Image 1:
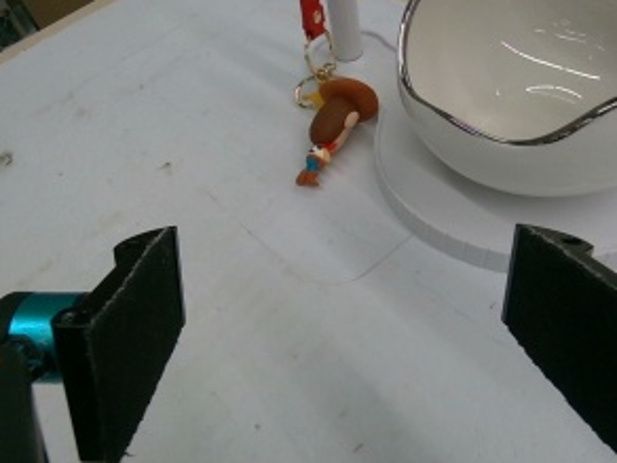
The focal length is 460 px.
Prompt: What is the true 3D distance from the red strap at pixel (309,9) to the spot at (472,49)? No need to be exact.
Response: 10 cm

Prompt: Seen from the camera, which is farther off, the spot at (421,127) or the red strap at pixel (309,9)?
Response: the red strap at pixel (309,9)

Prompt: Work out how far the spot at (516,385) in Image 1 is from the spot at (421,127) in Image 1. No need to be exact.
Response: 12 cm

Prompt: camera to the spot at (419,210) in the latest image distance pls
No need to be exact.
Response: 24 cm

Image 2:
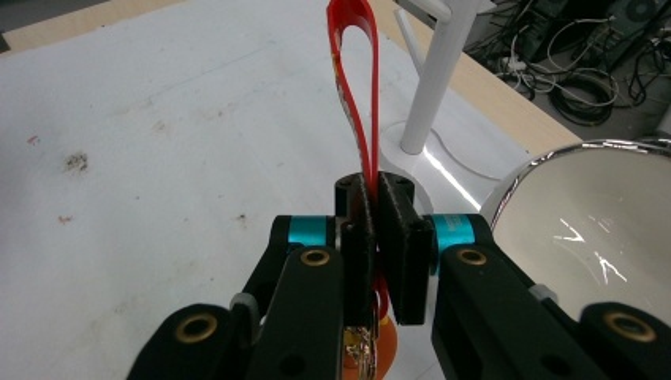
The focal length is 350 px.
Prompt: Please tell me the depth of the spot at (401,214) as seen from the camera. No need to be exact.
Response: 8 cm

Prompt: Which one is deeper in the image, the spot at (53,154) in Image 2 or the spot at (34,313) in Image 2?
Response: the spot at (53,154) in Image 2

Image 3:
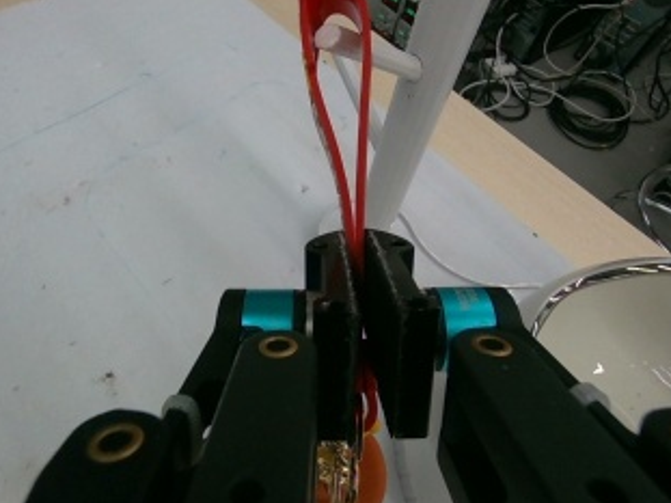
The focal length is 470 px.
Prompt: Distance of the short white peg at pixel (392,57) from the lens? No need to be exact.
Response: 15 cm

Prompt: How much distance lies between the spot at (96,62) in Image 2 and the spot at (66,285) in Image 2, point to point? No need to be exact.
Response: 24 cm

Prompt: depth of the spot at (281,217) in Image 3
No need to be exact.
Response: 28 cm

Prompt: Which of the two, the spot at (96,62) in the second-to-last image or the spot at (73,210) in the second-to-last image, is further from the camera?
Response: the spot at (96,62) in the second-to-last image

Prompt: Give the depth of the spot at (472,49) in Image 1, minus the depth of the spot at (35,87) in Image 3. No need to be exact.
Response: -6 cm

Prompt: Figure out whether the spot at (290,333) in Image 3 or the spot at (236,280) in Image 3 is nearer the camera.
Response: the spot at (290,333) in Image 3

